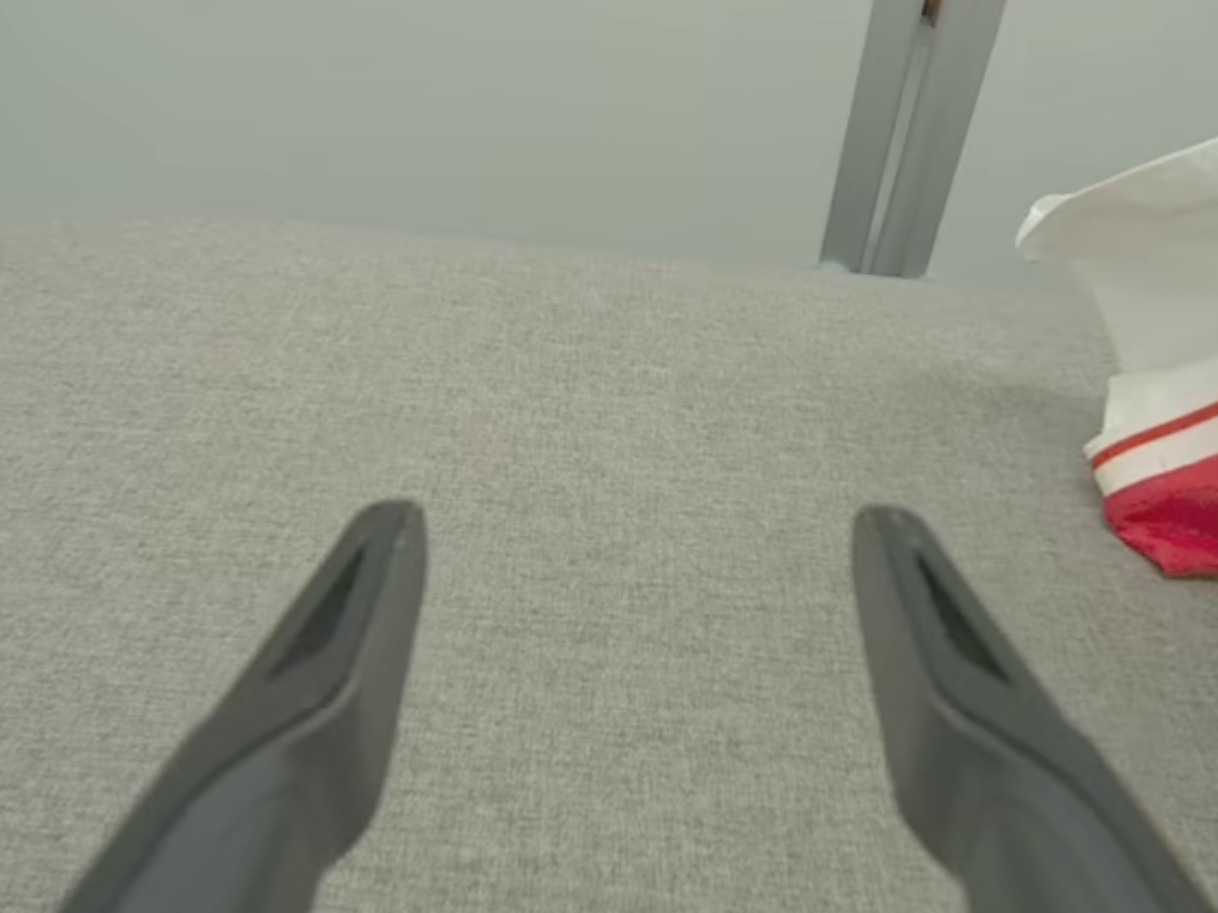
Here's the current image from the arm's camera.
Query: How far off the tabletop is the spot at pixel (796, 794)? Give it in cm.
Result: 0.0 centimeters
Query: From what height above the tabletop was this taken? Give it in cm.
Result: 18.4 centimeters
